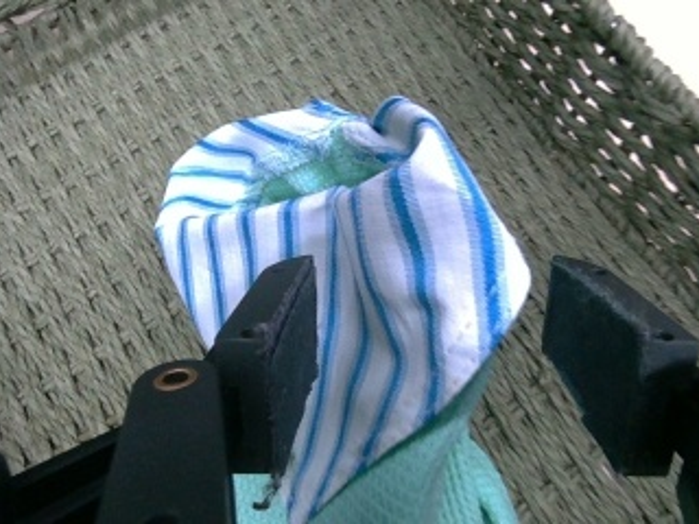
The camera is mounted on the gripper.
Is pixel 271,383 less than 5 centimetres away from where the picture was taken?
no

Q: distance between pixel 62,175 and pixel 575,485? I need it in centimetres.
23.8

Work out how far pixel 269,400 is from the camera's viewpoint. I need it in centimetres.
7.3

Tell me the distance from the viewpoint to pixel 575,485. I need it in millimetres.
154

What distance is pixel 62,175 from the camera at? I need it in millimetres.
216

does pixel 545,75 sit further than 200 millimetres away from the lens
no

